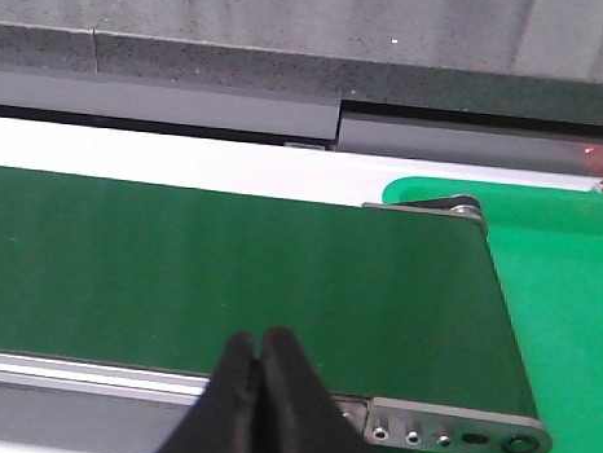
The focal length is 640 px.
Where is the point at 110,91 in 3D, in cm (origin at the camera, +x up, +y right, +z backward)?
(12.5, -17.6, -57.7)

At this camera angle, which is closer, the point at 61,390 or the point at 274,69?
the point at 61,390

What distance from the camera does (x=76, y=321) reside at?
312 millimetres

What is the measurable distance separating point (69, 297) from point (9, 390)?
0.055m

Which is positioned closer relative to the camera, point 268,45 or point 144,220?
point 144,220

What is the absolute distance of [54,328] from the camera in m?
0.307

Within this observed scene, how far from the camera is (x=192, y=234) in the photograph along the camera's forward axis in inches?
14.74

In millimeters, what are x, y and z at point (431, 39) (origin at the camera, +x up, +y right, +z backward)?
(173, 120, -596)

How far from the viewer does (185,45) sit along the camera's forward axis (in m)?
0.541

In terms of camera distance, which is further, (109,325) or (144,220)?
(144,220)

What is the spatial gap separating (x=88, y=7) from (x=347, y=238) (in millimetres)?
368

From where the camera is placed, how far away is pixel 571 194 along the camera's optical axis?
0.518 metres

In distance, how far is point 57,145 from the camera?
0.564 metres

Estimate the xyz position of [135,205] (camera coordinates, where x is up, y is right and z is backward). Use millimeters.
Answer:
(13, -104, -391)

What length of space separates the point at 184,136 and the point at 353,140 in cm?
16.2

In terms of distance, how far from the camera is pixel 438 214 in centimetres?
41.5

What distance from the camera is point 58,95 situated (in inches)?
22.95

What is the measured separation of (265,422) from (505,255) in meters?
0.441

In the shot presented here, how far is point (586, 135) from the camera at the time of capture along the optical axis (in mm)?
589

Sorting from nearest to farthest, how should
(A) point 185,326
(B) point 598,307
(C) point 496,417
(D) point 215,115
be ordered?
(C) point 496,417, (A) point 185,326, (B) point 598,307, (D) point 215,115

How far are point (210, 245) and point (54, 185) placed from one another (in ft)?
0.375

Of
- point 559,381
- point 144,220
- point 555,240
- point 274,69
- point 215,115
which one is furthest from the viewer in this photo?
point 215,115

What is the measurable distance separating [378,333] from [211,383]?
0.799 ft
